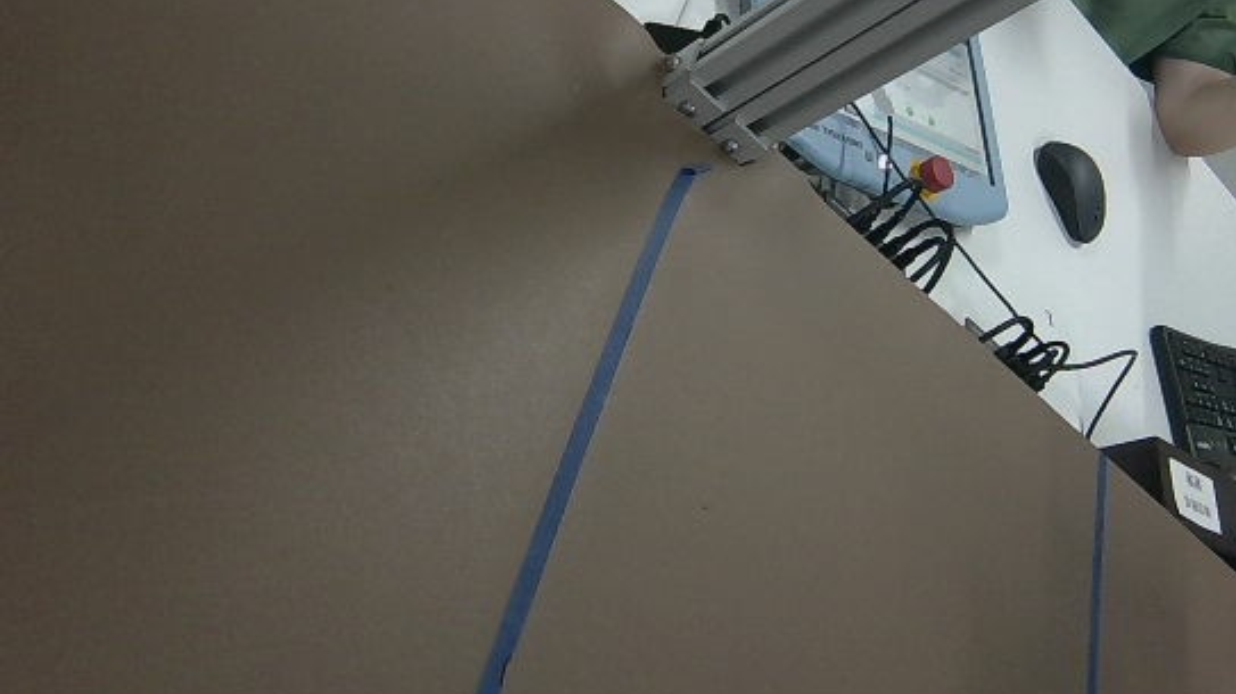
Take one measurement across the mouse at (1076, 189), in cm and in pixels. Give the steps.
Physical size: about 10.4 cm
Edge pixels: (1053, 142), (1099, 233)
Size in pixels = sqrt((1099 - 1053)^2 + (233 - 142)^2) = 102 px
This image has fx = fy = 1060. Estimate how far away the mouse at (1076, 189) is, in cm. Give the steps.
Depth = focal length * physical size / size in pixels = 1060 * 10.4 / 102 = 108.1 cm
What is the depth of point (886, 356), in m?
0.62
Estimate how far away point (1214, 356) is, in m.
1.18
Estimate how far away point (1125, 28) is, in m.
1.34
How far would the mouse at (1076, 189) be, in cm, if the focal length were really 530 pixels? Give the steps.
Depth = focal length * physical size / size in pixels = 530 * 10.4 / 102 = 54.0 cm
